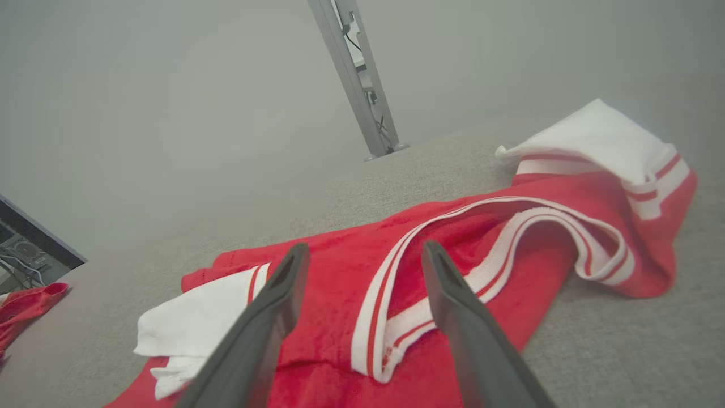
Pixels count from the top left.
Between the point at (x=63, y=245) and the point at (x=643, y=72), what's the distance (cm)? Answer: Somewhere around 151.5 cm.
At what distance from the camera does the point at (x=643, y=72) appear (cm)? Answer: Approximately 51.0 cm.
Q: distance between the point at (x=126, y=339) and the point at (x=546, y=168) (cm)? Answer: Roughly 35.5 cm in a straight line.
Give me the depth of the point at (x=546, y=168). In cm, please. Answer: Close to 17.5 cm.
